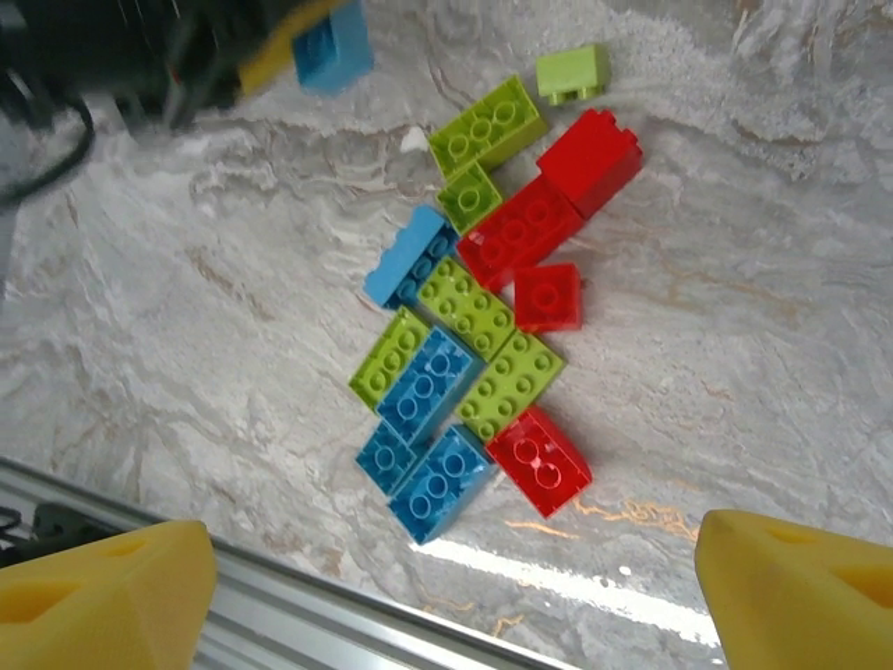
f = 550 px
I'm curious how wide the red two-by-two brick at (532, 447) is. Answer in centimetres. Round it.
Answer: 5 cm
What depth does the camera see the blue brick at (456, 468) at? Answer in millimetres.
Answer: 303 mm
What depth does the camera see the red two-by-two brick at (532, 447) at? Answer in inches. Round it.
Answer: 11 in
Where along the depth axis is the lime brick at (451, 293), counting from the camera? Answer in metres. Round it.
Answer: 0.32 m
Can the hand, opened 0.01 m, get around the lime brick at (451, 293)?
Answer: no
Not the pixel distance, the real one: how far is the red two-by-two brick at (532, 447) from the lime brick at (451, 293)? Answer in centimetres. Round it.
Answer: 10 cm
